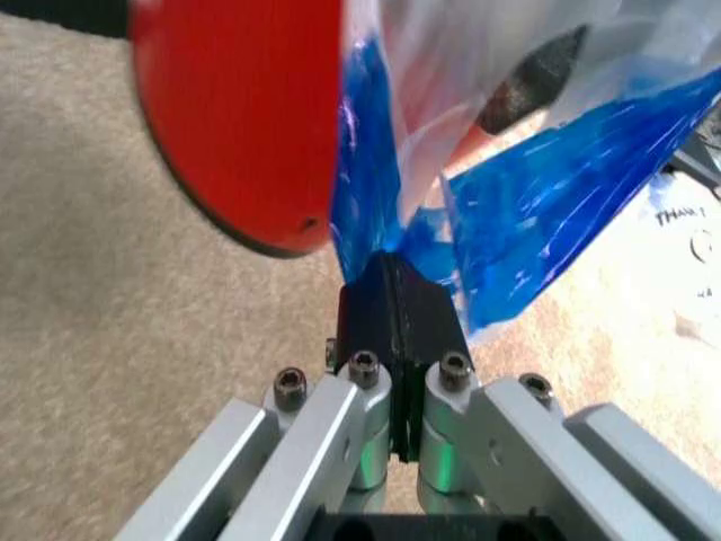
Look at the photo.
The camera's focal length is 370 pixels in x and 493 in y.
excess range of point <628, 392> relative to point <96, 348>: 26 cm
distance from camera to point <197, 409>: 31 cm
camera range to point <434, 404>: 9 cm
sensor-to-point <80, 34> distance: 42 cm
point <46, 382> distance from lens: 27 cm
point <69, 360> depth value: 29 cm
